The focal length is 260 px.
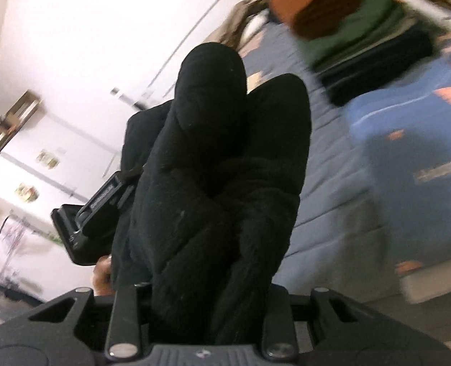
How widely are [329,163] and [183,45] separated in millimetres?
1741

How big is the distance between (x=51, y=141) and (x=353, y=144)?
2911 mm

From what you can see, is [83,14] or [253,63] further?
[83,14]

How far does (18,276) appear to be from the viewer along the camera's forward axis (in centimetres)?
197.2

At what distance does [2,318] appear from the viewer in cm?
161.3

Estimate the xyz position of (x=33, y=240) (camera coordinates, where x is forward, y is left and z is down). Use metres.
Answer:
(2.240, 2.003, 0.571)

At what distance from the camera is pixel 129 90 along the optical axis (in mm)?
2247

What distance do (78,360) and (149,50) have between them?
2230 millimetres

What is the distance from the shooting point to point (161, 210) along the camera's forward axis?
3.48 inches

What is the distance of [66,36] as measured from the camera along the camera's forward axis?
5.911ft

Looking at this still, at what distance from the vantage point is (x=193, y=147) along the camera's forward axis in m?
0.11

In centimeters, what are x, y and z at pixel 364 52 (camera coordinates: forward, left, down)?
(37.9, -24.2, -23.0)

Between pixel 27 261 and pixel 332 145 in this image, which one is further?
pixel 27 261

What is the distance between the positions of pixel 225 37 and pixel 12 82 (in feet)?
8.19

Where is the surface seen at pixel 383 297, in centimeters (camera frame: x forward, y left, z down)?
(25.2, -18.8, 12.6)

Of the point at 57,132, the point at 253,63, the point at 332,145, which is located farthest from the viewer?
the point at 57,132

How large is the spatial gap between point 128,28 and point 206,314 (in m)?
2.22

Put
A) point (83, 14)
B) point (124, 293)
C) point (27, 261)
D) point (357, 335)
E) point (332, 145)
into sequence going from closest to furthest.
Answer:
point (357, 335)
point (124, 293)
point (332, 145)
point (83, 14)
point (27, 261)

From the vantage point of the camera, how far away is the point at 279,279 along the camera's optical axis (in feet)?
1.32

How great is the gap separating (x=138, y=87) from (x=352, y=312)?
2458 mm

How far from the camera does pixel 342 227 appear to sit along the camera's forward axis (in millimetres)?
356

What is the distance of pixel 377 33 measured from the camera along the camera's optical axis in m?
0.35

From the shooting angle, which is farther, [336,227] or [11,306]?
[11,306]
